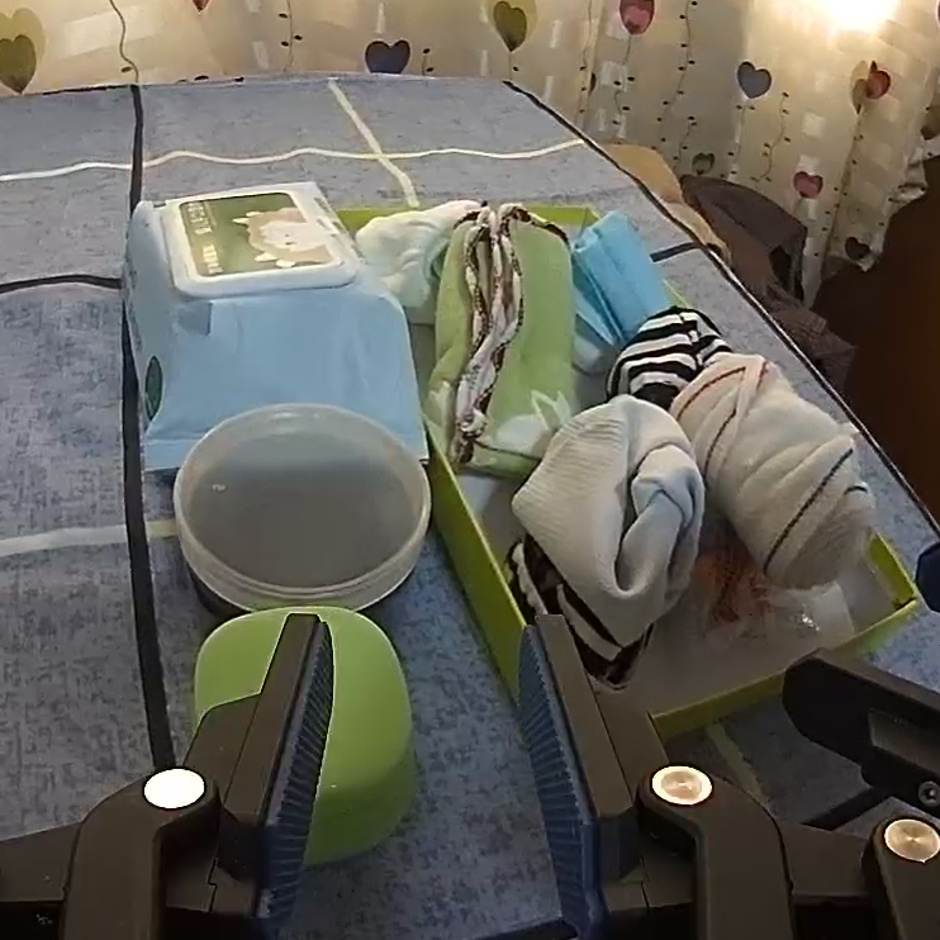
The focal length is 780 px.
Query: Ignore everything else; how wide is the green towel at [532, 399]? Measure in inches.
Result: 2.1 inches
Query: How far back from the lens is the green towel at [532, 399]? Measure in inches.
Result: 11.3 inches
